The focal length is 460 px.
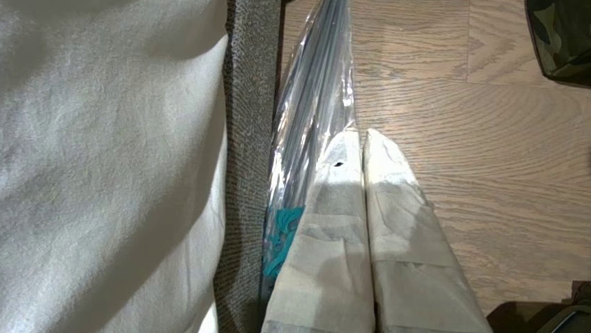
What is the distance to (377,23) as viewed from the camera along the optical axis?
0.657m

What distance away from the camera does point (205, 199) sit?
0.881ft

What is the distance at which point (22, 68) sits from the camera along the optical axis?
0.129 metres

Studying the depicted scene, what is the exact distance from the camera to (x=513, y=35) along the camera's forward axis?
2.092ft

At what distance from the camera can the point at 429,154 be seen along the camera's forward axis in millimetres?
629

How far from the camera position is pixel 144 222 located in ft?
0.599

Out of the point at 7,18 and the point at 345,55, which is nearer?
the point at 7,18

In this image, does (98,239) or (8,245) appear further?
(98,239)

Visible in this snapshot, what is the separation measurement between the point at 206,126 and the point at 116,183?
9.3 cm

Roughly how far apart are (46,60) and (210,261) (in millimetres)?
164

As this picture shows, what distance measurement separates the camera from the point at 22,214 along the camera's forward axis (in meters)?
0.128

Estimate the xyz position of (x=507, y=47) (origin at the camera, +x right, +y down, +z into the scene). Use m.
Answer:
(0.304, -0.171, 0.637)

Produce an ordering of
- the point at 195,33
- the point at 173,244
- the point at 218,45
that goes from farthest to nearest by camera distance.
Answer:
the point at 218,45, the point at 195,33, the point at 173,244

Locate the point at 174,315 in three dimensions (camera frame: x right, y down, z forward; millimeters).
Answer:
(-59, 73, 225)

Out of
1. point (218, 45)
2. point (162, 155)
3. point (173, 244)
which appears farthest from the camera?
point (218, 45)

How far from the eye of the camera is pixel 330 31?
64.1cm

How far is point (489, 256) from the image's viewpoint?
1.988ft

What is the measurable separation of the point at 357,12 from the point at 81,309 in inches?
23.61

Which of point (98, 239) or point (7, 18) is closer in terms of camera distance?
point (7, 18)

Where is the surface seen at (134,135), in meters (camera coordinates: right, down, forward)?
(-0.063, -0.012, 0.182)

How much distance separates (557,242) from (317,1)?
1.568 ft

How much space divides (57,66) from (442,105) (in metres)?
0.570

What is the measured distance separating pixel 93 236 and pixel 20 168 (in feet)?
0.115
